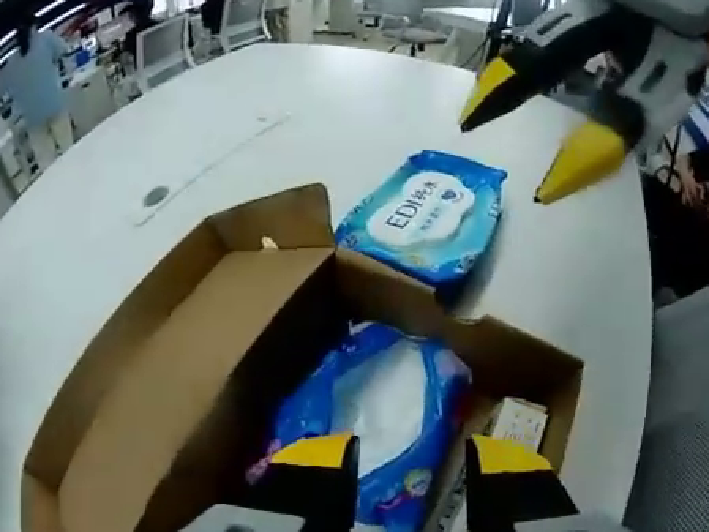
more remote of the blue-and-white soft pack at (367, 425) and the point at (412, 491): blue-and-white soft pack at (367, 425)
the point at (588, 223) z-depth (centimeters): 33
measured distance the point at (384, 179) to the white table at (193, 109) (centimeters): 47
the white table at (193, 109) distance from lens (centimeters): 57
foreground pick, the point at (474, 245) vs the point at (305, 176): point at (474, 245)
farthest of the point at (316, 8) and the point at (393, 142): point at (316, 8)
